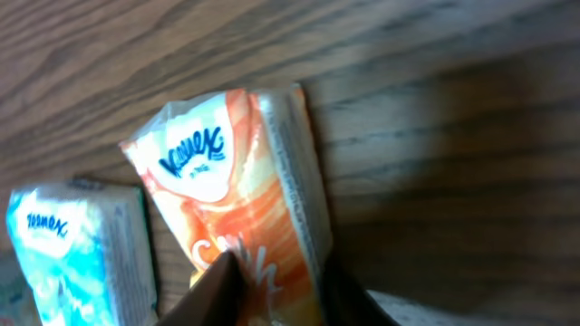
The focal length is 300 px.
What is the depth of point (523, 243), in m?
0.07
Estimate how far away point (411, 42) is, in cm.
7.4
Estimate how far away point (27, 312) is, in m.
0.14
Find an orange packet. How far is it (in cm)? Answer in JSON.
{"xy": [220, 154], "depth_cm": 7.2}
